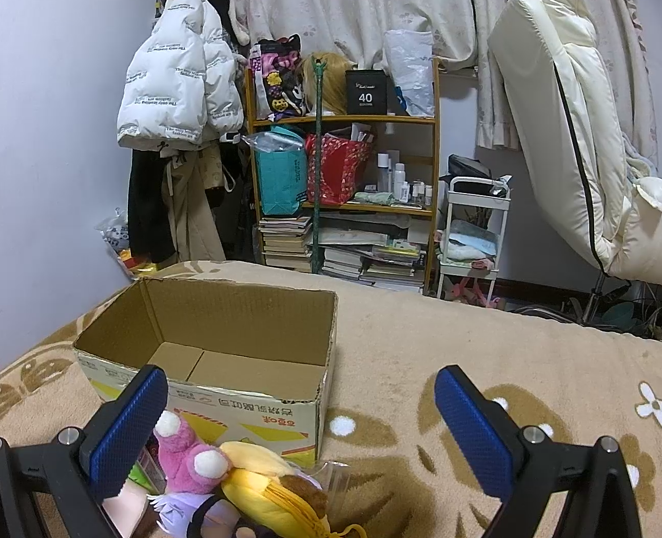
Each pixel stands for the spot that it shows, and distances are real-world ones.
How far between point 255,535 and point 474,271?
37.01 inches

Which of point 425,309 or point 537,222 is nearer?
point 425,309

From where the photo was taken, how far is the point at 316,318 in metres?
0.34

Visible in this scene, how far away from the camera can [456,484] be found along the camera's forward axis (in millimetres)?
230

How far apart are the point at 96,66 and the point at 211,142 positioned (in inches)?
26.70

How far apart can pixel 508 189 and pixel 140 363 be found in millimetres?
969

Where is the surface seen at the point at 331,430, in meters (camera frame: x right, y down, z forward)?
(0.003, 0.166, 0.296)

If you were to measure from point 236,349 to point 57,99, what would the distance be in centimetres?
126.1

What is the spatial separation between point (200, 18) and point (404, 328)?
1197 mm

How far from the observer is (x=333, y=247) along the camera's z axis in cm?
122.8

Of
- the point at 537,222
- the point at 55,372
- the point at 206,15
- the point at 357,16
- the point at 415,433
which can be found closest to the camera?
the point at 415,433

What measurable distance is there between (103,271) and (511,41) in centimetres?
174.7

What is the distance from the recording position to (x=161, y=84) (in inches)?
29.29

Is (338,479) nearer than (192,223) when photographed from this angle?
Yes

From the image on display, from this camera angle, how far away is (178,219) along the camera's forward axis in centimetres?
114.6

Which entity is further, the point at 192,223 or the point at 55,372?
the point at 192,223

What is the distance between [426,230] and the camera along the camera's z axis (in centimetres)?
115.0

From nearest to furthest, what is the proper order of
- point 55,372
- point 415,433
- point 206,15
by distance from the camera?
point 415,433
point 55,372
point 206,15

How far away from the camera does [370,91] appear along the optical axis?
3.138ft

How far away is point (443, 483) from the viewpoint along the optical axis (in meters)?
0.23

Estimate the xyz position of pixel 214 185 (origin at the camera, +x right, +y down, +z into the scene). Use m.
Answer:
(-0.458, -0.338, 1.172)

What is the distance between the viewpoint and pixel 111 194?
1.09 meters

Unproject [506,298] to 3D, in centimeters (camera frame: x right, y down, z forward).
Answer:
(84.1, 13.2, 134.1)
